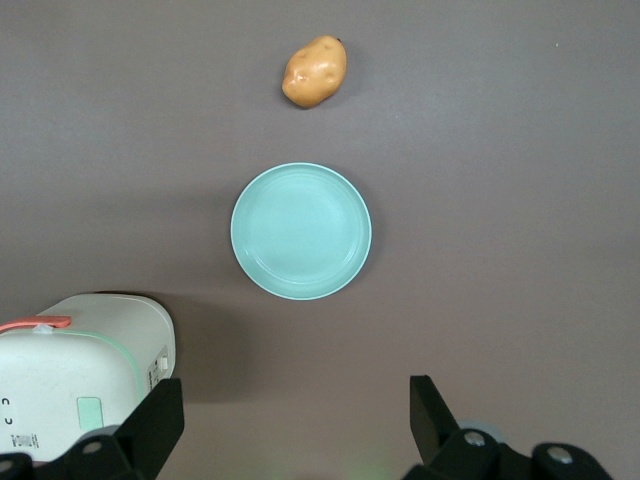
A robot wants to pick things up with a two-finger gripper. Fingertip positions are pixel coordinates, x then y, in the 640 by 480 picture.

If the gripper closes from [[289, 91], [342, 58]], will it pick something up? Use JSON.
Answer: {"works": false, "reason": "too_narrow"}

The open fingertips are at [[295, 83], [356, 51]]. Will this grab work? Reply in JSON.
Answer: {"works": false, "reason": "finger_hits_object"}

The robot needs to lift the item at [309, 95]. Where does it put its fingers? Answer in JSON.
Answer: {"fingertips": [[297, 44], [333, 104]]}

